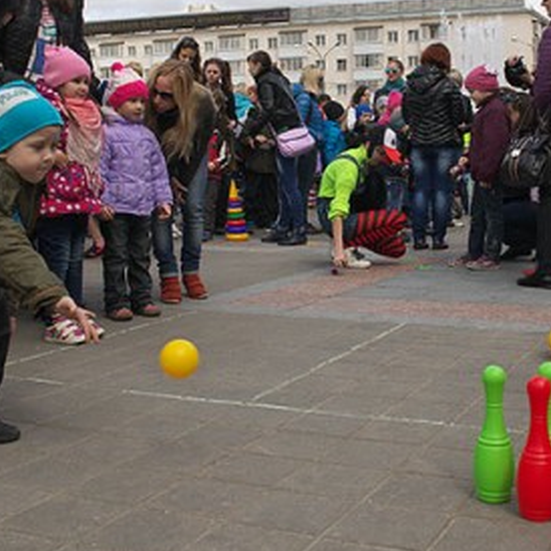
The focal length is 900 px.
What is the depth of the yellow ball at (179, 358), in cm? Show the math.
Edges: (158, 358), (199, 358)
True size ≈ 18.4 cm
Size in pixels = 199 - 158 = 41 px
Distance from the camera = focal length * true size / size in pixels = 900 * 18.4 / 41 = 403.9 cm
